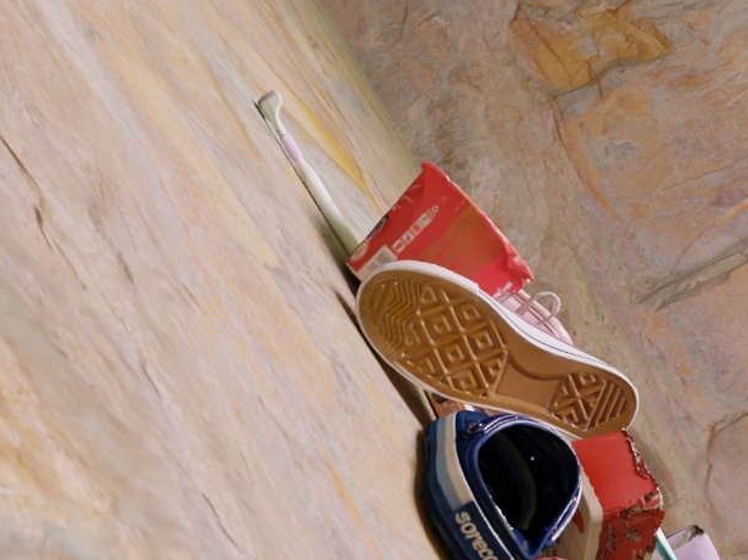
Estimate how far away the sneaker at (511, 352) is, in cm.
87.9
